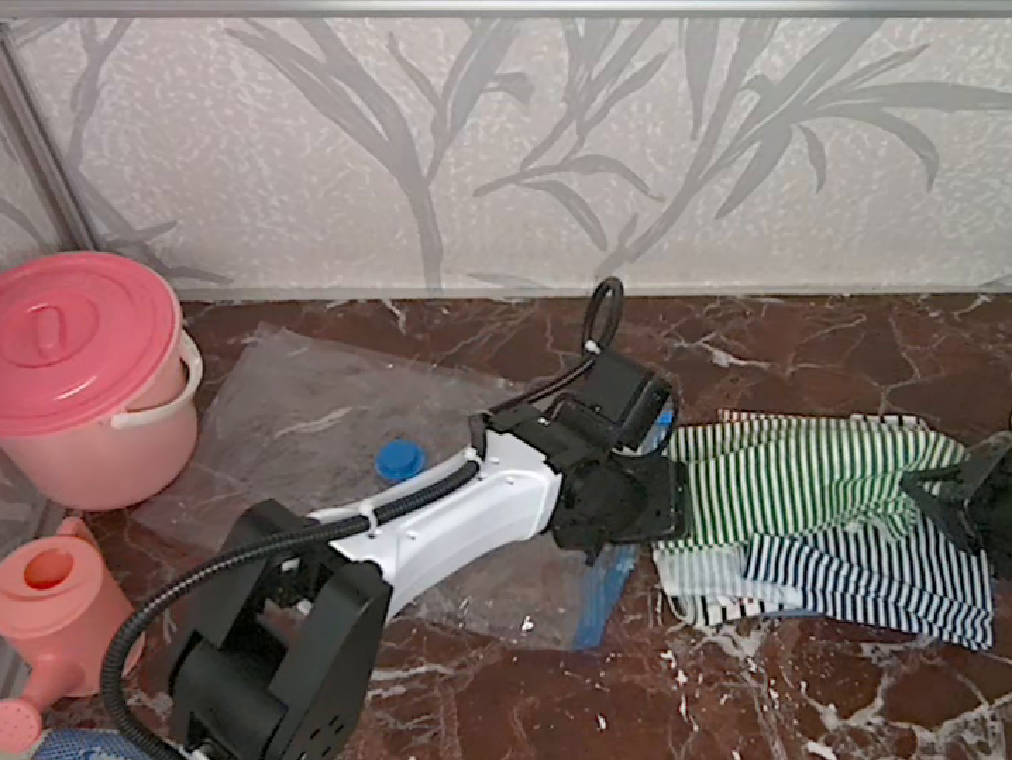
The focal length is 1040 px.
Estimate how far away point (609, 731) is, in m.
0.90
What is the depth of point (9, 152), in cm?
106.4
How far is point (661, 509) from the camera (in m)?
0.84
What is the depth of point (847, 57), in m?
1.04
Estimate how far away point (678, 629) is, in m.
0.96
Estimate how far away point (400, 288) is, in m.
1.26
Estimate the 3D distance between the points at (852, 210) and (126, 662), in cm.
94.2
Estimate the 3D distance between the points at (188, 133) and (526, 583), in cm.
59.3
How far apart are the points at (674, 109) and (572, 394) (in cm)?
45.1
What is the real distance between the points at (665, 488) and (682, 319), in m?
0.41
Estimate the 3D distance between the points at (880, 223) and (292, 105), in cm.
67.1
